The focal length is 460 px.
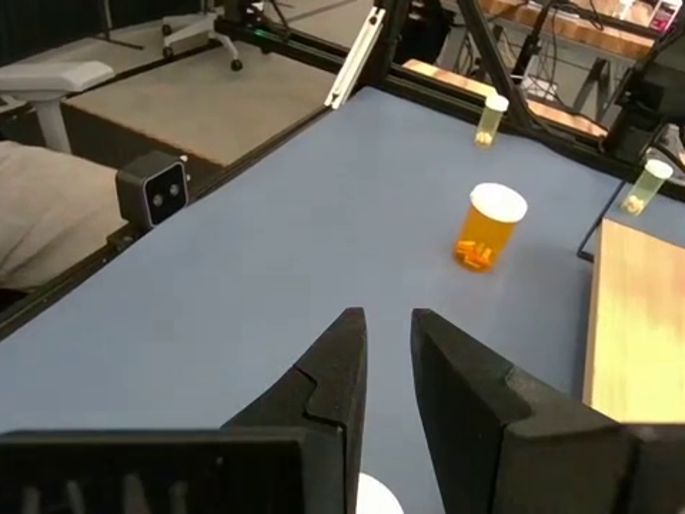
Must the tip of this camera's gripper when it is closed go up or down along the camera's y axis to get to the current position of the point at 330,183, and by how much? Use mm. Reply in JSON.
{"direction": "up", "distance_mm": 94}

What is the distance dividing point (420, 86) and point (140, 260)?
0.486 metres

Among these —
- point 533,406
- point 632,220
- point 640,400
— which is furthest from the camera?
point 632,220

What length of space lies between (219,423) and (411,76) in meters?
0.586

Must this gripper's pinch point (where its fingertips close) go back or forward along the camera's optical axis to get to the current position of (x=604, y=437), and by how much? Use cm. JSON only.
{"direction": "back", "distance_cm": 6.7}

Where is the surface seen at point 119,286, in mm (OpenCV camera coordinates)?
(-164, 21, 345)

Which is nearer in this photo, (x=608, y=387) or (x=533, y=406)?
(x=533, y=406)

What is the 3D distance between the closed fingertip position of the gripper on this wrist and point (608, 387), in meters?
0.240

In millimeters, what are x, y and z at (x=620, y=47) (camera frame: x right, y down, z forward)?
(823, -619, 1339)

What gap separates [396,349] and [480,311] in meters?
0.088

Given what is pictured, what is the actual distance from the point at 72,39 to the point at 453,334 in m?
3.109

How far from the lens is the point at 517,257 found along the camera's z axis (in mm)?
442

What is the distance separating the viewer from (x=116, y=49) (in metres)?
2.644

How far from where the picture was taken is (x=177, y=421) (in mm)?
278

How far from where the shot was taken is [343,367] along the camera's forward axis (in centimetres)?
7.5

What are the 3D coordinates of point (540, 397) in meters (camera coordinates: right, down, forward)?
(0.028, 0.020, 0.065)

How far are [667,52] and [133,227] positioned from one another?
1.916ft

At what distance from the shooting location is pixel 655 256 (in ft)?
1.289

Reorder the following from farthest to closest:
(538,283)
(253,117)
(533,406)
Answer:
(253,117), (538,283), (533,406)

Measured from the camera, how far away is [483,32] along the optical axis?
589mm

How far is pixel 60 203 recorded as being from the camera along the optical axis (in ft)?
1.768

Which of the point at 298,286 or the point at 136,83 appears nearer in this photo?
the point at 298,286

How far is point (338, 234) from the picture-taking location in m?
0.427

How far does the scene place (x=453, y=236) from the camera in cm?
45.0

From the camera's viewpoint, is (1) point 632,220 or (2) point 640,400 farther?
(1) point 632,220

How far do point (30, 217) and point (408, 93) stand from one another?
506 millimetres

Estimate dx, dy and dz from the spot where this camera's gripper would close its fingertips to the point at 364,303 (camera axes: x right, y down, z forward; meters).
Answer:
(0.004, 0.019, 0.261)
